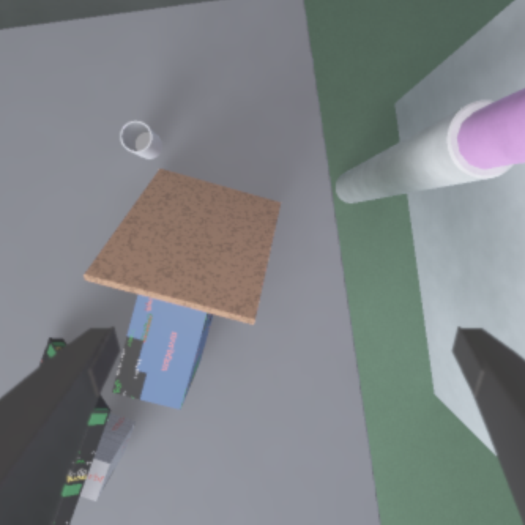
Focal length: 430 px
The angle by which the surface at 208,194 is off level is 54°.
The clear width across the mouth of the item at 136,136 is 2.9 centimetres.
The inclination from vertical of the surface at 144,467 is 90°.
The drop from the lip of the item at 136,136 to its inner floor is 4.5 centimetres.
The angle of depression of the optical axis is 84°.
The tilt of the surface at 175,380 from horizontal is 0°.
